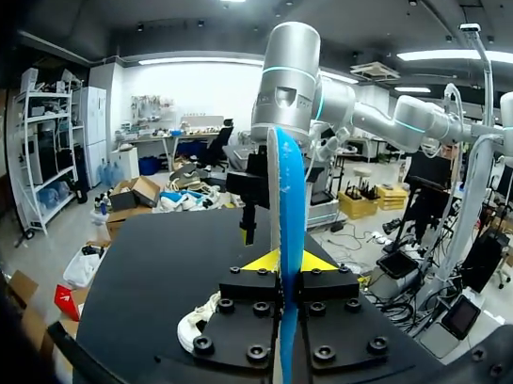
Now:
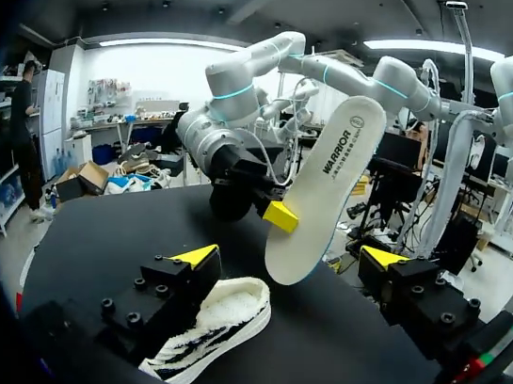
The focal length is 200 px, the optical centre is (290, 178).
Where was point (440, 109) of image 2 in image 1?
[461, 133]
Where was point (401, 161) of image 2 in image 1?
[434, 179]
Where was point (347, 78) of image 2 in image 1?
[372, 119]
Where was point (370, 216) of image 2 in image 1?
[406, 230]
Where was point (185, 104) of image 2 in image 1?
[230, 121]
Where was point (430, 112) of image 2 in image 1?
[452, 137]
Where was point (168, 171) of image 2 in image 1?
[217, 188]
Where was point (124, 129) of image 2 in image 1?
[170, 142]
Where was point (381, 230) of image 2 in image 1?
[412, 245]
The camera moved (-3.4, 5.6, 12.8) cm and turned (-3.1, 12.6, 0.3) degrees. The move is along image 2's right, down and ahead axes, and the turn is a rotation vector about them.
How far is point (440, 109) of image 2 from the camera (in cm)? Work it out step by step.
Match in image 1: (461, 133)
Lens distortion: too large to triangulate
Depth by eye ≈ 65.1 cm
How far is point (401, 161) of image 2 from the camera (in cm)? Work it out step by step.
Match in image 1: (434, 179)
Lens distortion: too large to triangulate
Depth by eye ≈ 135.5 cm
